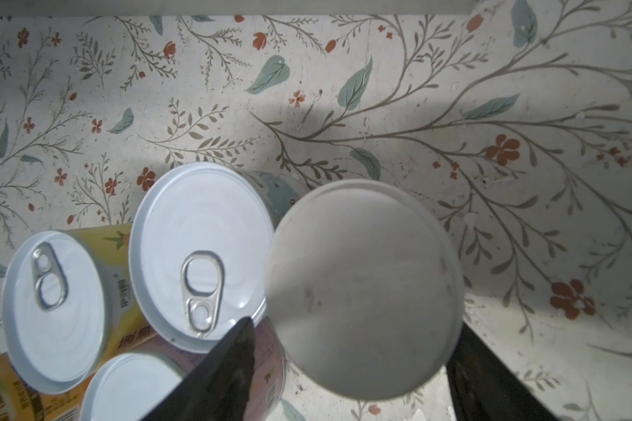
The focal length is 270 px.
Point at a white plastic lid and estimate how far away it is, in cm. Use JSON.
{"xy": [363, 278], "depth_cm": 8.1}
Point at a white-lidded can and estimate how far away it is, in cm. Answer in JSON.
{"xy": [72, 316], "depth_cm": 13.3}
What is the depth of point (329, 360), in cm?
8.1
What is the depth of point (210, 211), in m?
0.12
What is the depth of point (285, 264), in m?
0.09
